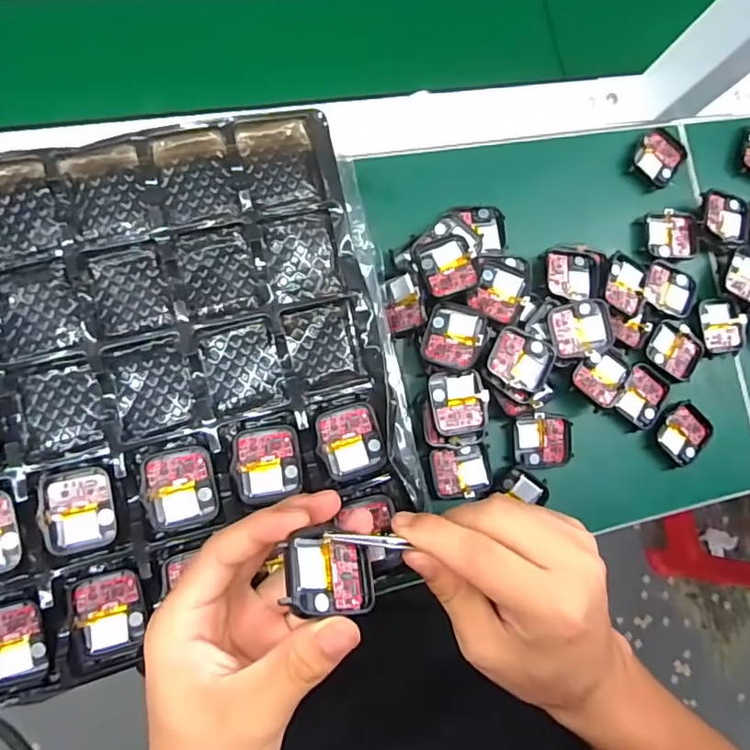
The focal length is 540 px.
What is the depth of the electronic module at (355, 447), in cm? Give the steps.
Edge pixels: (339, 408), (359, 478)
True size ≈ 4.3 cm
Size in the image = √((359 - 339)² + (478 - 408)²) = 73 px
Depth = focal length × true size / size in the image = 540 × 4.3 / 73 = 31.8 cm
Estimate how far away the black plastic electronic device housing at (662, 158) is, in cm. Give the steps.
Edge pixels: (673, 136), (642, 176)
True size ≈ 4.0 cm
Size in the image = √((673 - 642)² + (176 - 136)²) = 51 px
Depth = focal length × true size / size in the image = 540 × 4.0 / 51 = 42.4 cm
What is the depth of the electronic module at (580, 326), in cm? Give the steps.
Edge pixels: (550, 336), (610, 323)
True size ≈ 4.3 cm
Size in the image = √((610 - 550)² + (336 - 323)²) = 61 px
Depth = focal length × true size / size in the image = 540 × 4.3 / 61 = 38.1 cm
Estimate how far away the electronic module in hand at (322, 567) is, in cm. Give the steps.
Edge pixels: (321, 526), (321, 618)
True size ≈ 4.1 cm
Size in the image = 618 - 526 = 92 px
Depth = focal length × true size / size in the image = 540 × 4.1 / 92 = 24.1 cm
